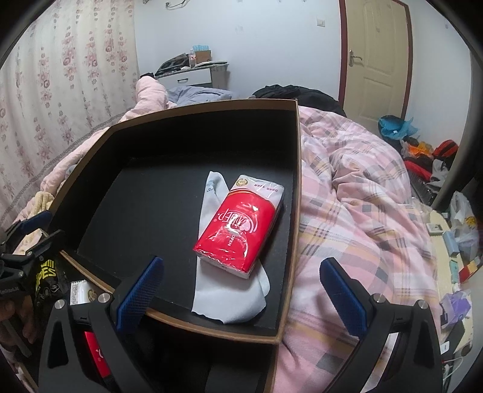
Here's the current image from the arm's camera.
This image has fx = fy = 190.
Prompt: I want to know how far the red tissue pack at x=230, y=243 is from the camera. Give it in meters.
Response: 0.148 m.

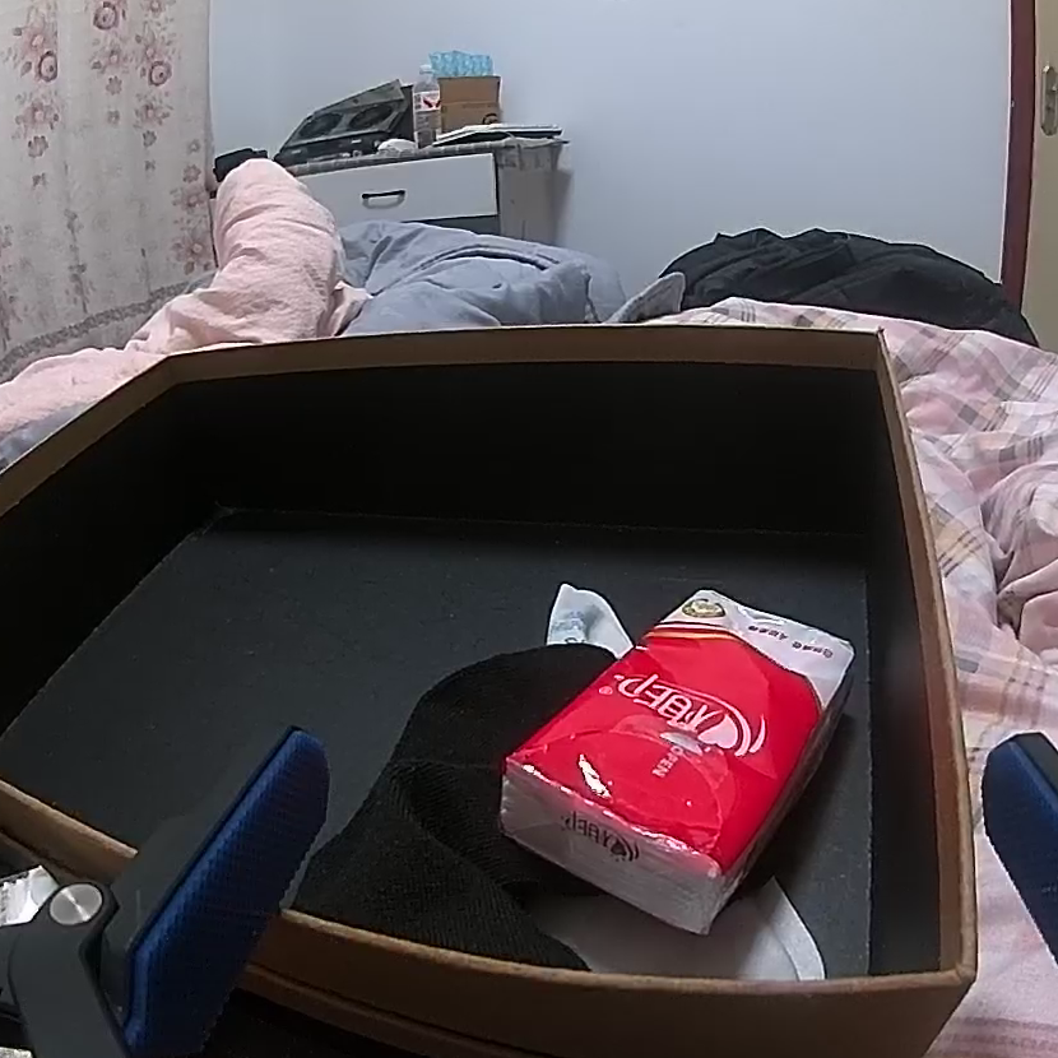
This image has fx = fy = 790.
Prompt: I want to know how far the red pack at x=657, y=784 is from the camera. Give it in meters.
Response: 0.166 m.

